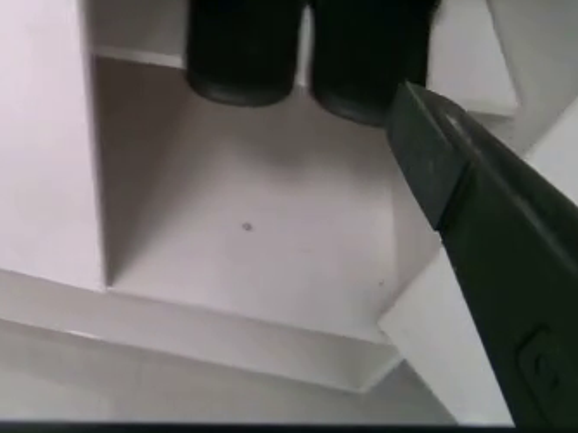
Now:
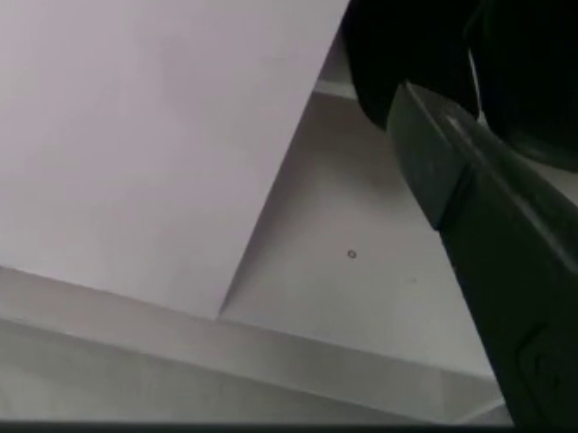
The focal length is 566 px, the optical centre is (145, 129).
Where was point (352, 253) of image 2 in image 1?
[247, 226]
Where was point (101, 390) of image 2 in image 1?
[25, 368]
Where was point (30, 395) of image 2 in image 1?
out of view
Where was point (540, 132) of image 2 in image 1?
[354, 93]
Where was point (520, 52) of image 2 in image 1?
[348, 19]
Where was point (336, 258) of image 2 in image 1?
[230, 232]
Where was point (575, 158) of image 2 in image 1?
[384, 115]
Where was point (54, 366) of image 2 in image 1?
out of view
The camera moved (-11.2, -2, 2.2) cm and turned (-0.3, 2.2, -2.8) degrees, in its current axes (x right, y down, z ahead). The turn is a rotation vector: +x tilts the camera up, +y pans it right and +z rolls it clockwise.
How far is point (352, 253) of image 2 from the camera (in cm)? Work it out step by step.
Same point in image 1: (247, 226)
Lens distortion: small
Without the rotation = (247, 226) rotated by (0.3, -2.2, 2.8) degrees = (220, 227)
Shift in x = 220 - 352 = -132 px
Pixels from centre = 220 - 145 = 75 px
Depth = (focal length * move right - pixels from centre * move ahead) / shift = (566 * (-11.2) - 75 * 2.2) / (-132) = (-6339.2 - 165) / (-132) = -6504.2 / (-132) = 49.3 cm
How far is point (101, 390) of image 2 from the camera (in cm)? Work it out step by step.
Same point in image 1: (25, 368)
Lens distortion: small
Without the rotation = (25, 368) rotated by (0.3, -2.2, 2.8) degrees = (-9, 360)
Shift in x = -9 - 101 = -110 px
Pixels from centre = -9 - 145 = -154 px
Depth = (focal length * move right - pixels from centre * move ahead) / shift = (566 * (-11.2) - (-154) * 2.2) / (-110) = (-6339.2 - (-338.8)) / (-110) = -6000.4 / (-110) = 54.5 cm
